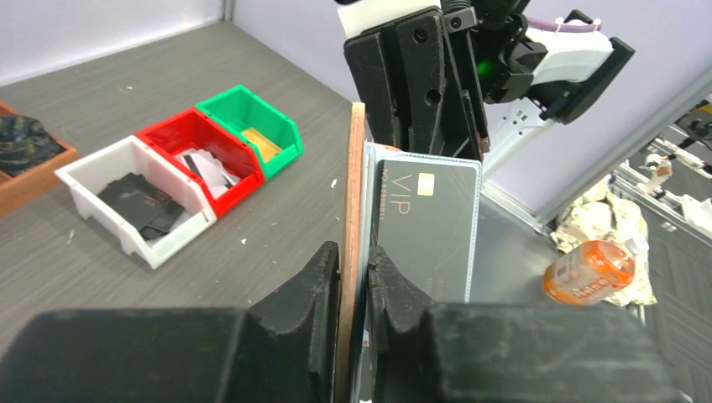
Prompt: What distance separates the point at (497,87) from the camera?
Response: 30.7 cm

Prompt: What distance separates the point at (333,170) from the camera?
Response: 78.9 cm

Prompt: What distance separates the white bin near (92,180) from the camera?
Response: 54.1 cm

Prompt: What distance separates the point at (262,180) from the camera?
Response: 66.2 cm

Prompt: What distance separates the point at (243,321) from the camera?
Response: 3.7 cm

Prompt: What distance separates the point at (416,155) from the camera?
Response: 17.5 cm

